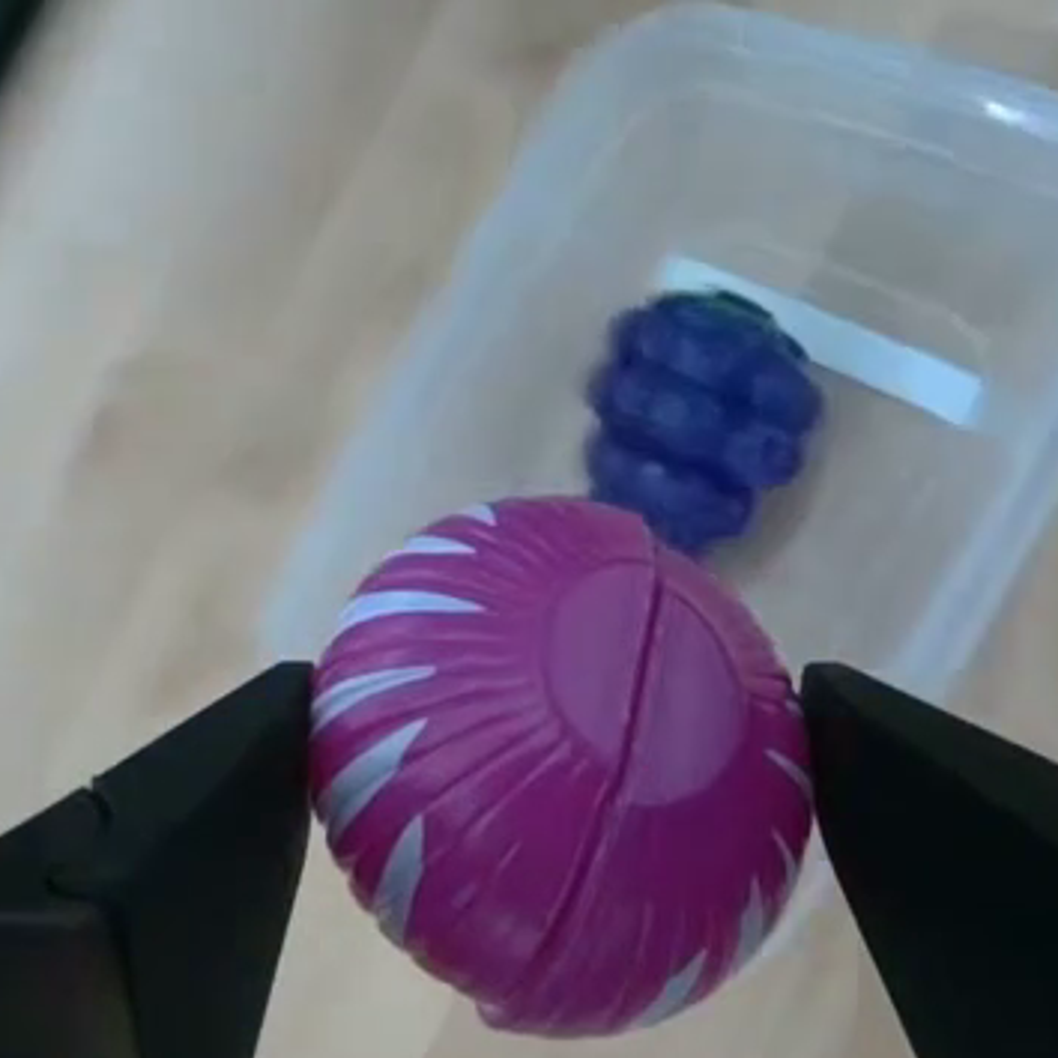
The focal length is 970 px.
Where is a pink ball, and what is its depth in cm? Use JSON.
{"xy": [566, 793], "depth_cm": 8.6}
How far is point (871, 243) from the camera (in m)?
0.227
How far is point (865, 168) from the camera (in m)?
0.231
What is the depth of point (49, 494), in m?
0.304
